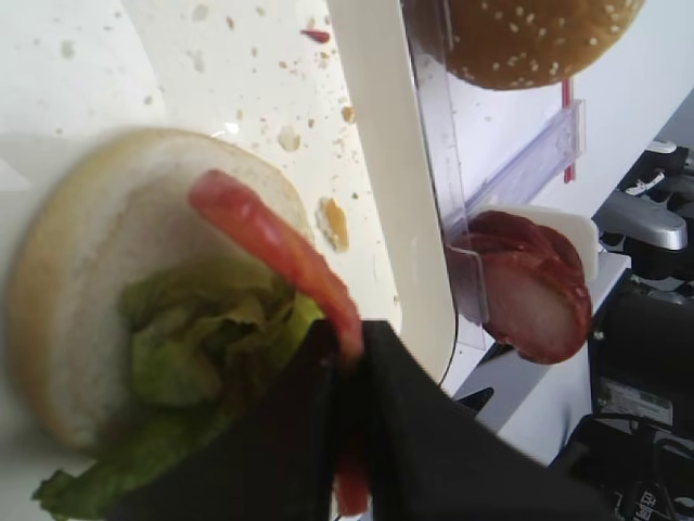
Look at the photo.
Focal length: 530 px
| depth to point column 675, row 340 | 37 centimetres. |
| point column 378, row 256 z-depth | 23 centimetres. |
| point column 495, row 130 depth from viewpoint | 28 centimetres. |
